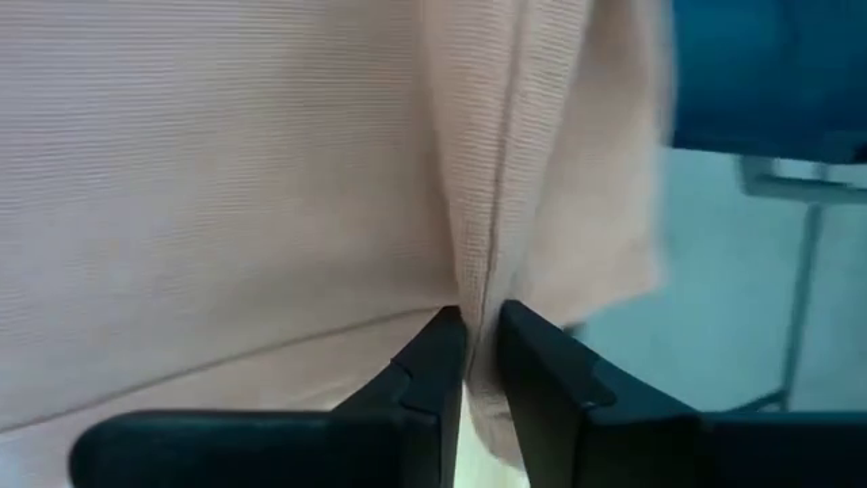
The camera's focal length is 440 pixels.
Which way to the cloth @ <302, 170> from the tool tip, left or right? Left
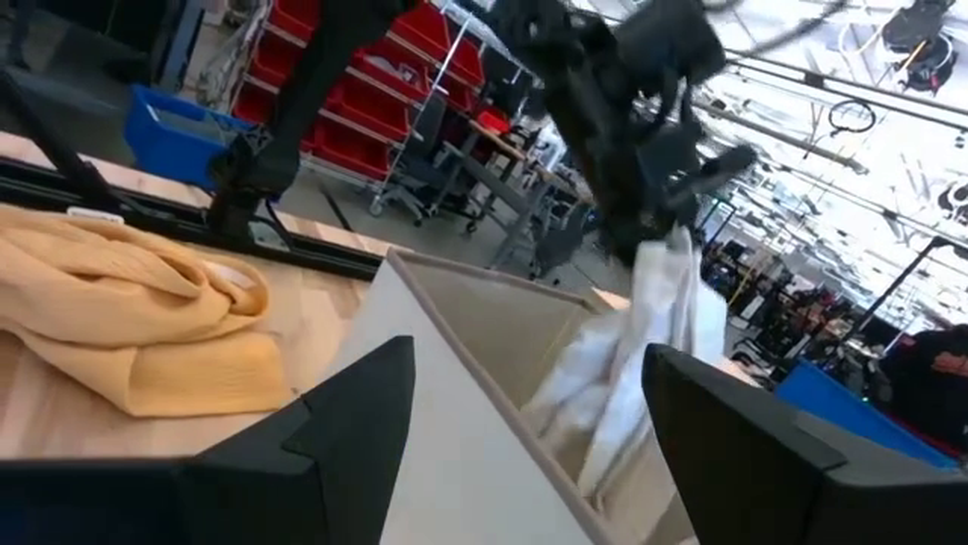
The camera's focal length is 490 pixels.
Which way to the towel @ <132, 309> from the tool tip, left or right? Left
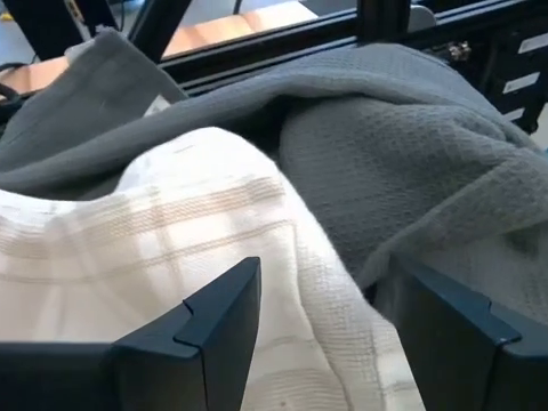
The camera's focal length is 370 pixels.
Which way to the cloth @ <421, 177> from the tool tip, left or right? Right
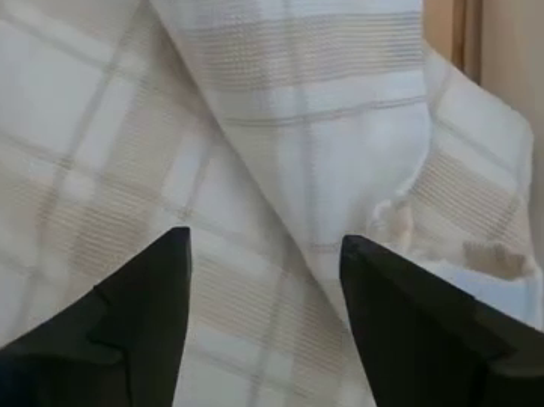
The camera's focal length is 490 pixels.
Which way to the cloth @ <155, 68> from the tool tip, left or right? Left
